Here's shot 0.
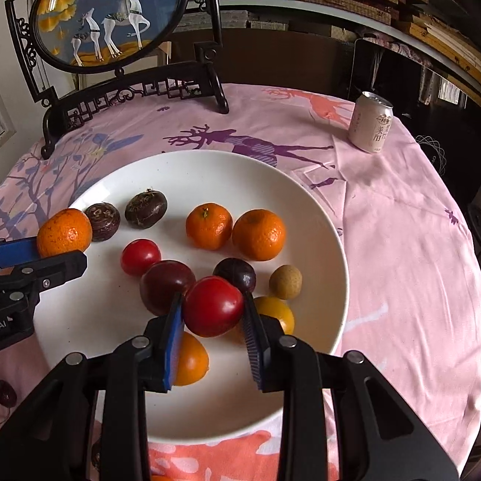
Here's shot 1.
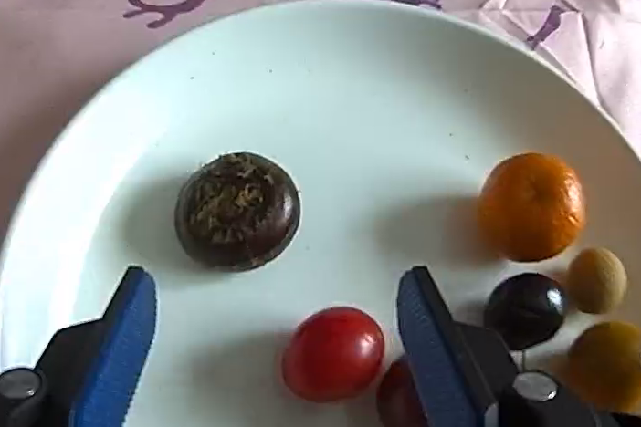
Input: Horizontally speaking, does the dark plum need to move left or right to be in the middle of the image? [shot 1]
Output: left
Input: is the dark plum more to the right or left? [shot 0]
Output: left
